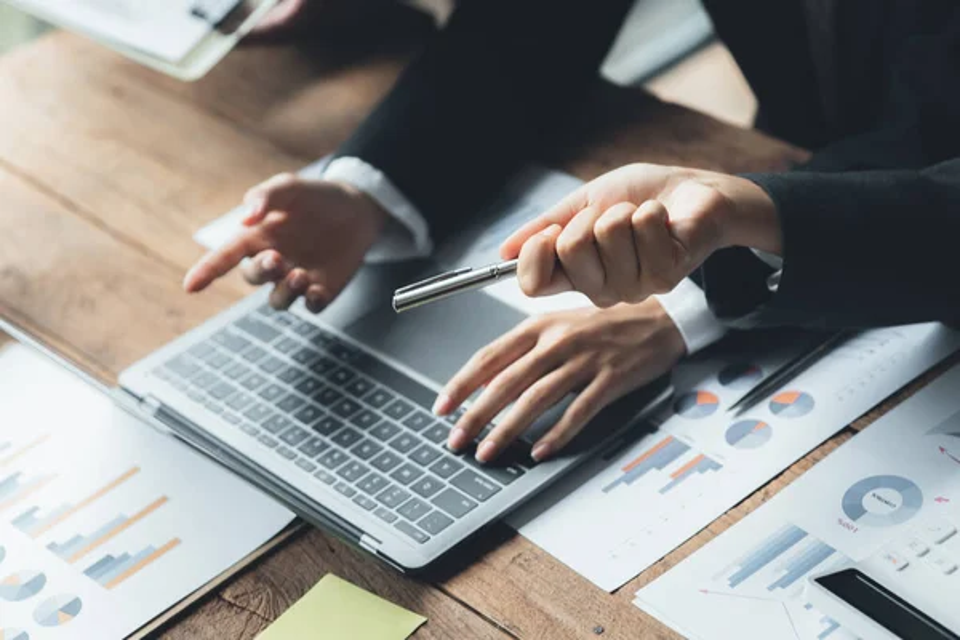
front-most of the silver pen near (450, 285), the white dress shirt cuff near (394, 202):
silver pen
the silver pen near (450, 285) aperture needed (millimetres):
12
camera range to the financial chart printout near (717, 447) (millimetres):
992
